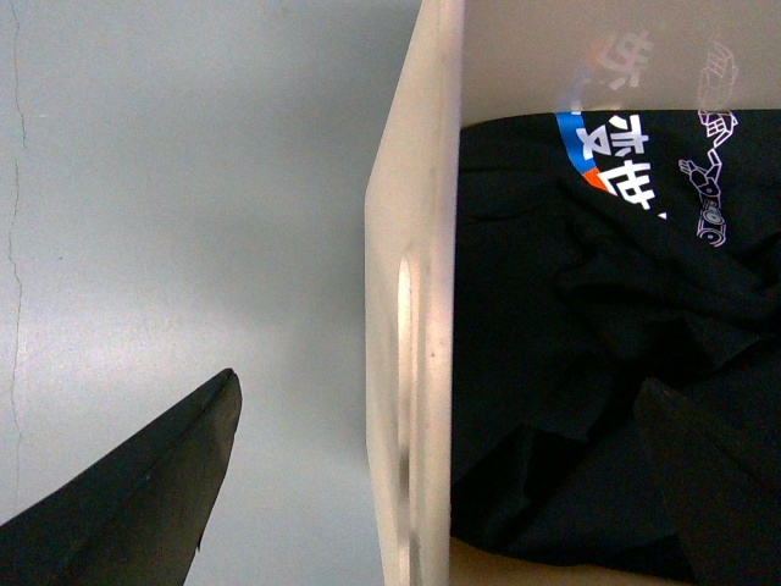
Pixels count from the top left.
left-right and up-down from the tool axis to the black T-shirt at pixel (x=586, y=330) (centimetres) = 11 to the right, 9 down
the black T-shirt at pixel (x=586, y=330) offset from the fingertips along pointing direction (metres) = 0.16
